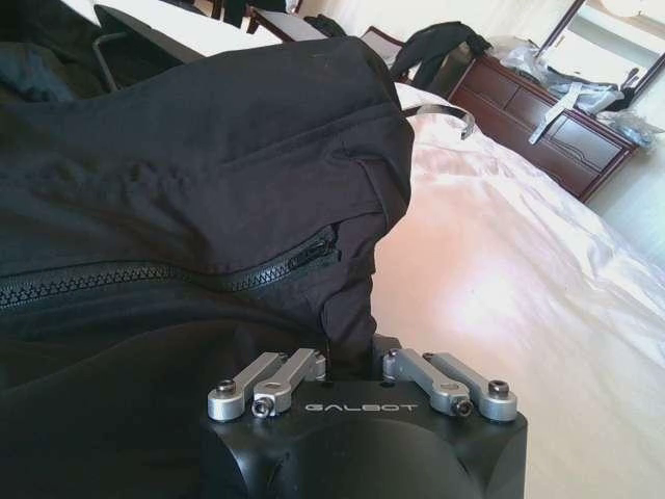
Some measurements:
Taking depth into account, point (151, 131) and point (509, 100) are 292.3 cm apart.
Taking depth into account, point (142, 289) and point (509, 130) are 295.3 cm apart.
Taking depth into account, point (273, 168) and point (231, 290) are 7.0 cm apart.
